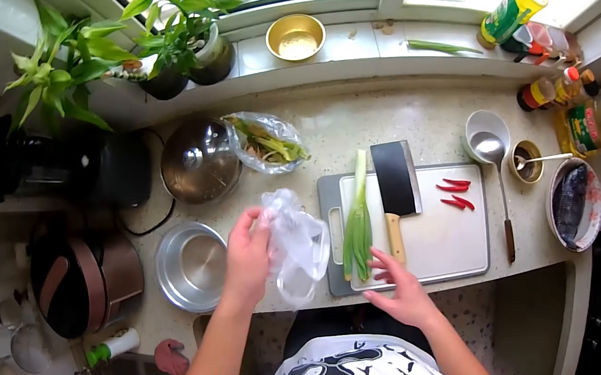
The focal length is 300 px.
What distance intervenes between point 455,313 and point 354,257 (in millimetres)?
1142

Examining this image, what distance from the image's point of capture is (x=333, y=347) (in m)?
0.56

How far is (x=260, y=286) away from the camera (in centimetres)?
38.6

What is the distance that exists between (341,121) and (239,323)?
53.4cm

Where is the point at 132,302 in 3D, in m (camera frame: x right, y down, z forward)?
(-0.505, 0.331, 0.729)

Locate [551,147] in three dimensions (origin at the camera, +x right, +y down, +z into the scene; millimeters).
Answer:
(753, -145, 646)

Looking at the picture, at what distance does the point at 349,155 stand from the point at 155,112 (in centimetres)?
48.7

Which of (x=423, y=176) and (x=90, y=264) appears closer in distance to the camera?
(x=90, y=264)

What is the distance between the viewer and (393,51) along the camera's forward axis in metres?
0.56

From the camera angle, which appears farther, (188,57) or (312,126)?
(312,126)

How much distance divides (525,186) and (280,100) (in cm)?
70.4

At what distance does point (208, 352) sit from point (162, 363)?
1.778ft

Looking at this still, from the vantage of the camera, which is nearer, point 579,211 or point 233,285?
point 233,285

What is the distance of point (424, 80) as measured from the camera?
66.6cm

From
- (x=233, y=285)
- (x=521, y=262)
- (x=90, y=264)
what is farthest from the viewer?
(x=521, y=262)

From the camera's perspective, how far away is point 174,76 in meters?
0.57

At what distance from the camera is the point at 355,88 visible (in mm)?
695

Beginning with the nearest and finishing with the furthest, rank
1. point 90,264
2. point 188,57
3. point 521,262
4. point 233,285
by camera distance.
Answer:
point 233,285, point 188,57, point 90,264, point 521,262

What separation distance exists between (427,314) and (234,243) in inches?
13.02

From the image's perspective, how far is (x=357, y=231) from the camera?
657 mm

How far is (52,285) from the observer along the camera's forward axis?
18.31 inches

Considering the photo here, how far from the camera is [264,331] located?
143.8cm

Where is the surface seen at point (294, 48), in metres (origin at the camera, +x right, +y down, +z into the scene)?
(-0.014, -0.300, 0.586)
